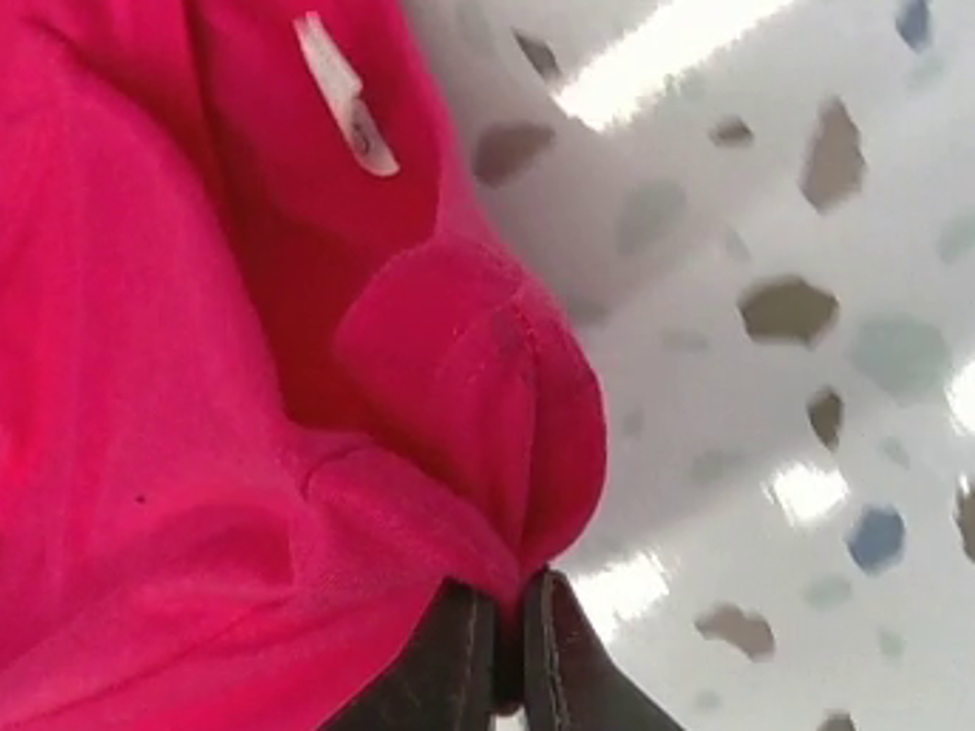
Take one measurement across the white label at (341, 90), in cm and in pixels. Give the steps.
Actual size ~ 4.0 cm
Edge pixels: (306, 19), (385, 176)
Size in pixels = sqrt((385 - 306)**2 + (176 - 19)**2) = 176 px
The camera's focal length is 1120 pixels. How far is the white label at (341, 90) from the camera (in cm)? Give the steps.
Depth = focal length * actual size / size in pixels = 1120 * 4.0 / 176 = 25.5 cm
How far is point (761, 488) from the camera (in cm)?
26.5
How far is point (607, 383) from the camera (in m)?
0.27
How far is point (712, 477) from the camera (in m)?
0.27
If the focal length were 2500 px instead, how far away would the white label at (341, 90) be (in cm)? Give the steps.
Depth = focal length * actual size / size in pixels = 2500 * 4.0 / 176 = 56.8 cm
